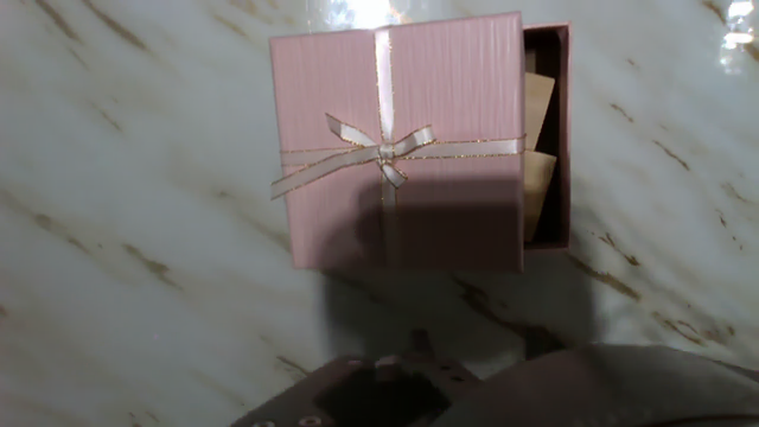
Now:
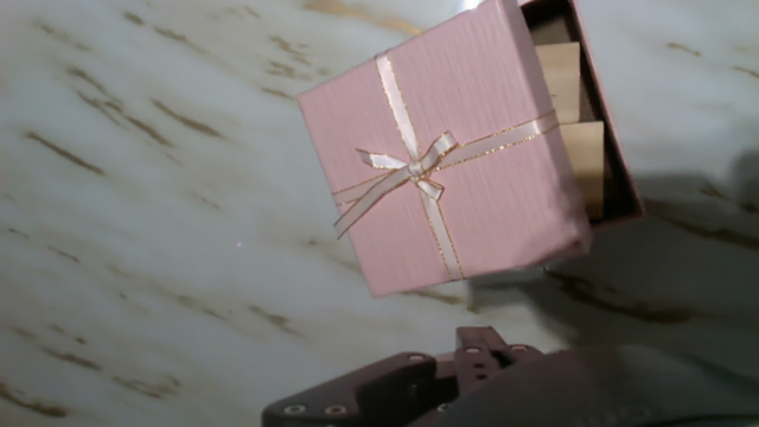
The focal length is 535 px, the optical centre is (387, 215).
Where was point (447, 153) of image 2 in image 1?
[424, 146]
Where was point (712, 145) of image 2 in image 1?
[618, 200]
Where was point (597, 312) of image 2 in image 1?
[486, 324]
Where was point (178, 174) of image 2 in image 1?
[78, 77]
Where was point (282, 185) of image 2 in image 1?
[208, 125]
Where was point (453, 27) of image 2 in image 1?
[466, 26]
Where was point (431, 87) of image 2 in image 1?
[425, 76]
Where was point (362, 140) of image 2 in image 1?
[334, 107]
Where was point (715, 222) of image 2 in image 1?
[602, 266]
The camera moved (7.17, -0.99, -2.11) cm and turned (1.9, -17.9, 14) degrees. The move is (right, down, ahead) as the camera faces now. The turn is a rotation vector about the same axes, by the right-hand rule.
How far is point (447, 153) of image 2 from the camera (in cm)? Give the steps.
Same point in image 1: (424, 146)
Lens distortion: small
With the camera's turn undone = (424, 146) rotated by (-1.9, 17.9, -14) degrees = (582, 131)
Shift in x = 582 - 447 = 135 px
Pixels from centre = 582 - 387 = 195 px
Depth = (focal length · move right - pixels from centre · move ahead) / shift = (535 · 7.17 - 195 · (-2.11)) / 135 = (3835.95 - (-411.45)) / 135 = 4247.4 / 135 = 31.5 cm
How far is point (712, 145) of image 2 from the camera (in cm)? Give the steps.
Same point in image 1: (618, 200)
Lens distortion: small
With the camera's turn undone = (618, 200) rotated by (-1.9, 17.9, -14) degrees = (842, 126)
Shift in x = 842 - 712 = 130 px
Pixels from centre = 842 - 387 = 455 px
Depth = (focal length · move right - pixels from centre · move ahead) / shift = (535 · 7.17 - 455 · (-2.11)) / 130 = (3835.95 - (-960.05)) / 130 = 4796 / 130 = 36.9 cm
